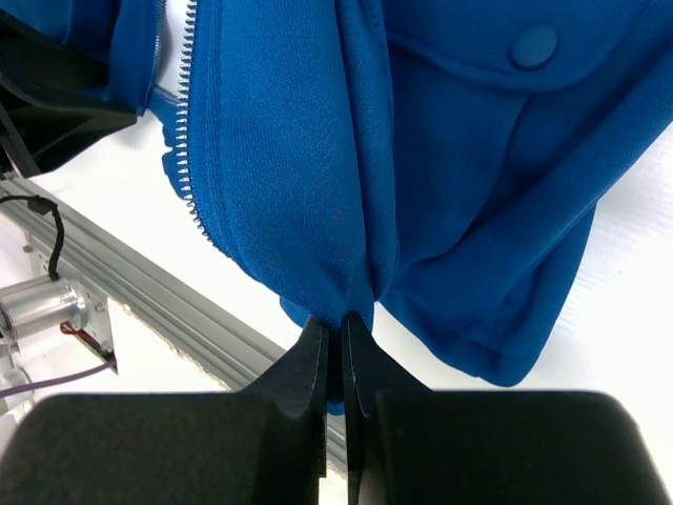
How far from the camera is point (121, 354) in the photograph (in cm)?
51.1

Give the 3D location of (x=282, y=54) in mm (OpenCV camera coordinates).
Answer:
(-17, -58, 116)

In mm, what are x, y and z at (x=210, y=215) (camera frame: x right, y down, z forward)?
(-39, -12, 120)

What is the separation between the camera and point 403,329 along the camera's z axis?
259 mm

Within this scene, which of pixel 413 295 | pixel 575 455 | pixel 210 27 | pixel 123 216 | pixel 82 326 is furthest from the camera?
pixel 82 326

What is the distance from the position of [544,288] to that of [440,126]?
8.6cm

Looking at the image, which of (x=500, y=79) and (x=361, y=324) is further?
(x=500, y=79)

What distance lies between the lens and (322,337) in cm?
11.3

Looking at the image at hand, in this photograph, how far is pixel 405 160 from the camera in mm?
195

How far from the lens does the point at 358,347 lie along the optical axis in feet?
0.340

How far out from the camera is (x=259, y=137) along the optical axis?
11.8 cm

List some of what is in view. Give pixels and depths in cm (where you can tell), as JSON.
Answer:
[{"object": "zipper teeth", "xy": [184, 156]}, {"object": "snap button", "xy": [534, 44], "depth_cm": 14.4}, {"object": "jacket", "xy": [473, 158], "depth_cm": 17.9}]

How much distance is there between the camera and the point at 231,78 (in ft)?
0.382

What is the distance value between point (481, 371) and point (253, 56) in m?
0.175

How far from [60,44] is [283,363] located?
1.003 ft

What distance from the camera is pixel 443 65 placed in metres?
0.165

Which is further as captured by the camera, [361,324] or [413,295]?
[413,295]

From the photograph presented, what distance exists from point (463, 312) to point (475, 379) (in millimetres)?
59
